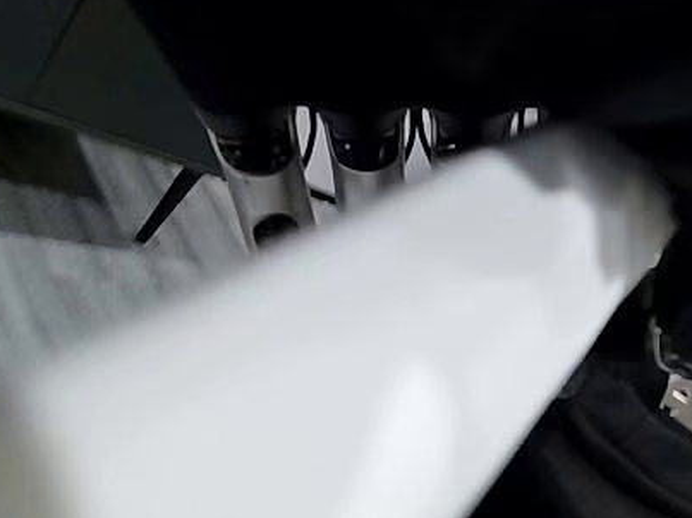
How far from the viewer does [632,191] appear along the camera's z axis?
0.223 ft

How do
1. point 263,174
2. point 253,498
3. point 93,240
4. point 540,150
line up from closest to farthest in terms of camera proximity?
point 253,498 < point 540,150 < point 263,174 < point 93,240

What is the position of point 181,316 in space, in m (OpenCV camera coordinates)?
(-0.016, 0.006, 0.055)

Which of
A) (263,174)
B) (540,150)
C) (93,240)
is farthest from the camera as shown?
(93,240)

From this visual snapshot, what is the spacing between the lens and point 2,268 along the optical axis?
1.00m

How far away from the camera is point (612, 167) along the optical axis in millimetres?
67

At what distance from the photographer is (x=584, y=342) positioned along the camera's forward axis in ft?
0.21

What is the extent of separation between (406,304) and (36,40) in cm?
87.6

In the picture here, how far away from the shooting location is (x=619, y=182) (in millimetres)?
67

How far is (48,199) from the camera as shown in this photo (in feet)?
3.92

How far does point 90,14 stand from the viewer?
791 millimetres

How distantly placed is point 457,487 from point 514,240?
1.22 inches

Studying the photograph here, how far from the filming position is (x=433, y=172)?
0.06 metres

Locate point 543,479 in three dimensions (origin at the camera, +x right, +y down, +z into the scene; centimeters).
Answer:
(4.7, 5.3, 11.8)

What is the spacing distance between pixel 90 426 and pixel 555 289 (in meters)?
0.05

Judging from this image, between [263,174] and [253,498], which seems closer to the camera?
[253,498]

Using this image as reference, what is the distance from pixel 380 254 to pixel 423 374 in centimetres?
1.3

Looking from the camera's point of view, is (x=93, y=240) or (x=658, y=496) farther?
(x=93, y=240)

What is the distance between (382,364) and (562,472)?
93mm

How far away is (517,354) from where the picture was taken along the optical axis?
5.8 cm

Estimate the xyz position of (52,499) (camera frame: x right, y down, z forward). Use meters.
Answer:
(-0.025, 0.021, 0.048)

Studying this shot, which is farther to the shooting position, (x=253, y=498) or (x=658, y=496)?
(x=658, y=496)
